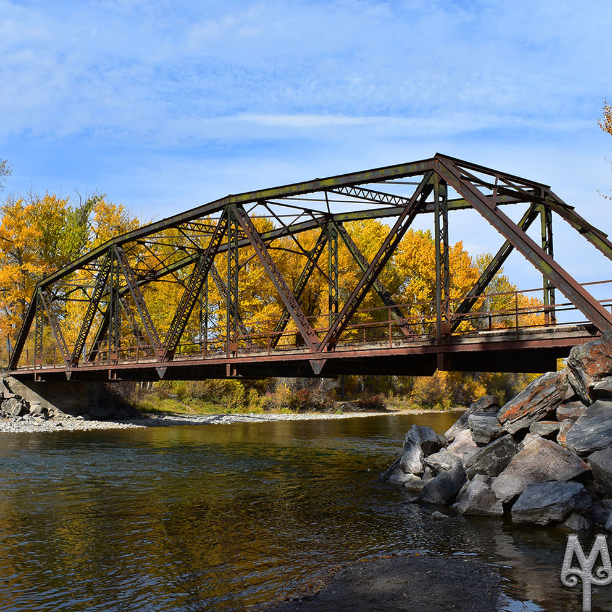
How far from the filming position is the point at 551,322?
925 inches

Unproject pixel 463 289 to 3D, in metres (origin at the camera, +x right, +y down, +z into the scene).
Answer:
(13.51, -1.43, 55.28)

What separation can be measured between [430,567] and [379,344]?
13627 mm

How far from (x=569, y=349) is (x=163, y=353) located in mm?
20482

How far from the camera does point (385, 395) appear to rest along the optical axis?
63.0 meters

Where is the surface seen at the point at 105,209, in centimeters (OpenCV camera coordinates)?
(-1792, -868, 5767)

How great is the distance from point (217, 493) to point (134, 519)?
3.48m

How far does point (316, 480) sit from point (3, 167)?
5280 cm

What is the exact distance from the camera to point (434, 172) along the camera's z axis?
819 inches

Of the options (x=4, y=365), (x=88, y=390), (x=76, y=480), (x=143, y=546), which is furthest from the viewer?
(x=4, y=365)

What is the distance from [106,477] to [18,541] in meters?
8.10

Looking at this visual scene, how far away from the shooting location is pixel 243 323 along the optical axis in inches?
1231

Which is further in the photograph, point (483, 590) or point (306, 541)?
point (306, 541)

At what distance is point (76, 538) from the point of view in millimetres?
13300

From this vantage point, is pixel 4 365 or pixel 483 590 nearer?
pixel 483 590

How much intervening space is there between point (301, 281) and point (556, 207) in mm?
11985

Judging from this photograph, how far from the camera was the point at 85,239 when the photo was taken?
203 feet

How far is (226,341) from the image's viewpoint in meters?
28.9

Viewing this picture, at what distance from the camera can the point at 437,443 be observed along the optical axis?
66.4 ft

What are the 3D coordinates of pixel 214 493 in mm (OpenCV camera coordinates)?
(-2557, 5251, 18053)

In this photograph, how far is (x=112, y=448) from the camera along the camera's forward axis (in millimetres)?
29462

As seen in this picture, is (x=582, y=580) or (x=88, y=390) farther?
(x=88, y=390)

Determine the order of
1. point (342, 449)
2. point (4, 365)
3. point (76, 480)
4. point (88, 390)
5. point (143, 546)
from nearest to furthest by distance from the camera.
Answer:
point (143, 546) → point (76, 480) → point (342, 449) → point (88, 390) → point (4, 365)
